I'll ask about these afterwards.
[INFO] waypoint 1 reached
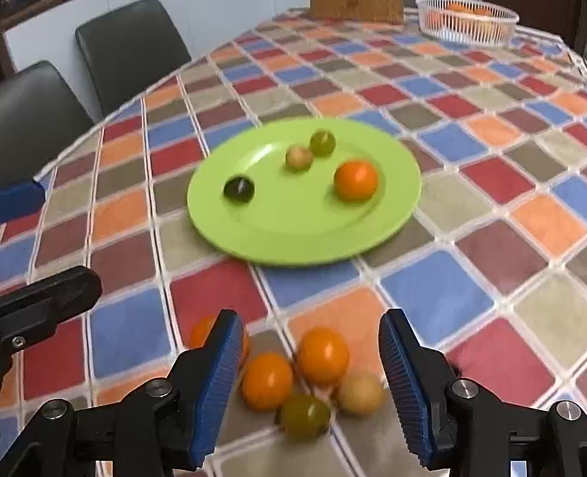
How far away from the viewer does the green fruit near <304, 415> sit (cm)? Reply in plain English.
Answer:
Around 18.8 cm.
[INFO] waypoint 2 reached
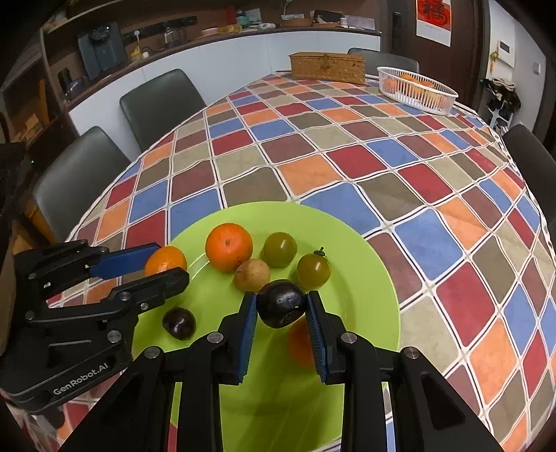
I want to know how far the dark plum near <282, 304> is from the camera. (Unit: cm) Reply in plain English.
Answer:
About 11.1 cm from the camera.
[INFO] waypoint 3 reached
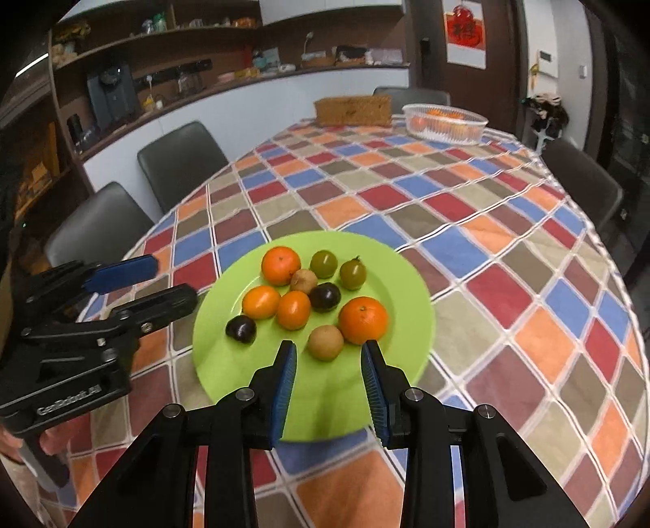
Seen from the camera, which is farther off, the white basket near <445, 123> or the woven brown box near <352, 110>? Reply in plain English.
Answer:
The woven brown box, I'd say.
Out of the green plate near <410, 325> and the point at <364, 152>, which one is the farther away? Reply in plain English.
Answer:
The point at <364, 152>, I'd say.
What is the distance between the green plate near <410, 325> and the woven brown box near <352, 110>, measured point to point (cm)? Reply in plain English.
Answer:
Straight line: 75.9 cm.
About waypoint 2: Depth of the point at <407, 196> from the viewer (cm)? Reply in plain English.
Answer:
I'd estimate 22.5 cm.
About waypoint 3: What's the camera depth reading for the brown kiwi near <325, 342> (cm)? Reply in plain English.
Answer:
About 18.8 cm.
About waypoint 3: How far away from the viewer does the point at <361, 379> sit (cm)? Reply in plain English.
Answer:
Around 17.9 cm.
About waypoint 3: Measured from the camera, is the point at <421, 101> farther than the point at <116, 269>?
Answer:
yes
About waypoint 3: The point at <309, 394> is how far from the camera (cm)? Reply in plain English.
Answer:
The point at <309, 394> sits about 17.7 cm away.
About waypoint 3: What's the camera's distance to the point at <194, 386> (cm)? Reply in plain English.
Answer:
19.5 cm.
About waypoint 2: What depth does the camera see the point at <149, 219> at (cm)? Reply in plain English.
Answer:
Approximately 25.2 cm.
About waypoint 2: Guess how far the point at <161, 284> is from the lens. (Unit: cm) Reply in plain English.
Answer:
Roughly 11.1 cm.
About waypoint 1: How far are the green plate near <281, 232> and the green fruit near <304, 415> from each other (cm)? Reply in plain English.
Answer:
Best guess: 16.3 cm.
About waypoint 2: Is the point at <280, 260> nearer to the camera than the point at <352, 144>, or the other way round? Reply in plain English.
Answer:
The point at <280, 260>, I think.
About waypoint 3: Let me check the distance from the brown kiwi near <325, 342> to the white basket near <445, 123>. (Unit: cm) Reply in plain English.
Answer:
About 65.6 cm apart.
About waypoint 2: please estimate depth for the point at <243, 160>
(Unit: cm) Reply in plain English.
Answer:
About 29.8 cm.
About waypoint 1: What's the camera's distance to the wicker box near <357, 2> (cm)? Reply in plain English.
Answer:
Somewhere near 81.4 cm.
